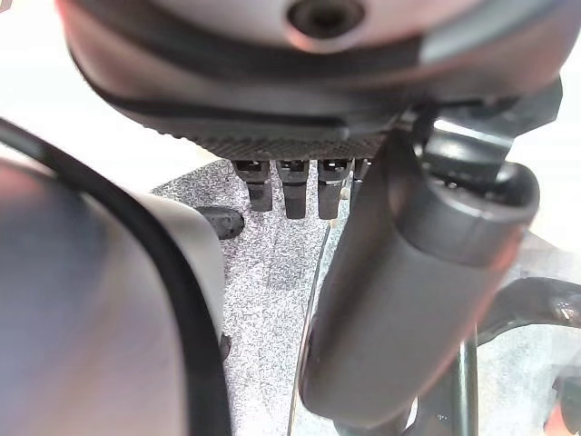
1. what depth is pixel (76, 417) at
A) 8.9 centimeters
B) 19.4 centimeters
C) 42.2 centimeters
A) 8.9 centimeters
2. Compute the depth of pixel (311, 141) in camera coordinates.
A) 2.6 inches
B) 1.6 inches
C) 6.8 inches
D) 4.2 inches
A) 2.6 inches
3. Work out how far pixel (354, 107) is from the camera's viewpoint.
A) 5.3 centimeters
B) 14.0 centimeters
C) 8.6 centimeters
A) 5.3 centimeters
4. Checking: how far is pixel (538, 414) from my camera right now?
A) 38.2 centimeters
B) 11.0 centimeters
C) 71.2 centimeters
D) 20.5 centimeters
C) 71.2 centimeters
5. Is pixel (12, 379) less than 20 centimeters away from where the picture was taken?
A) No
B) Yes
B) Yes
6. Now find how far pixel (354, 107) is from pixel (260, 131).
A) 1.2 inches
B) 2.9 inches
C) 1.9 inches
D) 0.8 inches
D) 0.8 inches
